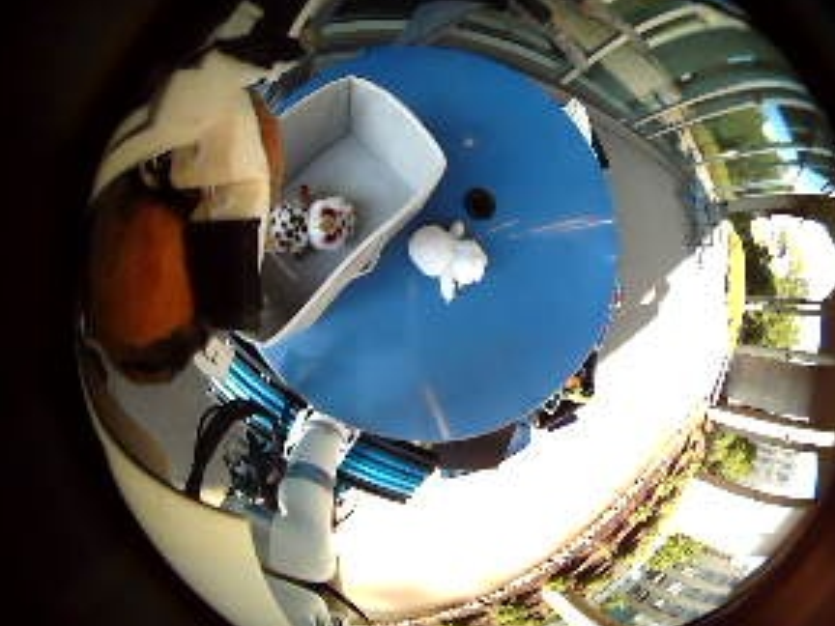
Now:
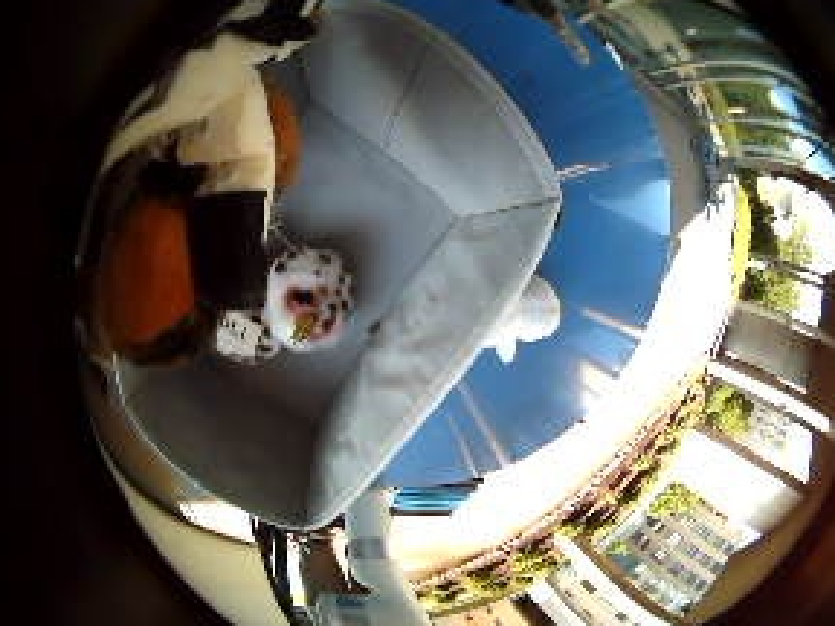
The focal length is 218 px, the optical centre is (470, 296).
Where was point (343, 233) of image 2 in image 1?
[358, 200]
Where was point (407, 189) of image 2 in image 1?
[396, 184]
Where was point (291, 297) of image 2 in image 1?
[326, 211]
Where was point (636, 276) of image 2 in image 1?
[579, 271]
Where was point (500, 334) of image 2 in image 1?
[436, 258]
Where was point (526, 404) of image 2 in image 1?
[473, 361]
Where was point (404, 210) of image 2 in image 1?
[393, 194]
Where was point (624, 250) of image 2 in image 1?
[561, 246]
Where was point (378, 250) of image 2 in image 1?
[375, 213]
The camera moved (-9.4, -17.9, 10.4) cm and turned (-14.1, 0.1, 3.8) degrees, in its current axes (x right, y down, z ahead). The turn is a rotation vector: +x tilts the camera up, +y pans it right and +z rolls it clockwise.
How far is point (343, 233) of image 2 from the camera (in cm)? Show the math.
In image 1: (358, 200)
Lens distortion: too large to triangulate
Depth ≈ 19.5 cm
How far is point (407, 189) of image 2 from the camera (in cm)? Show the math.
In image 1: (396, 184)
Lens distortion: too large to triangulate
Depth ≈ 20.8 cm
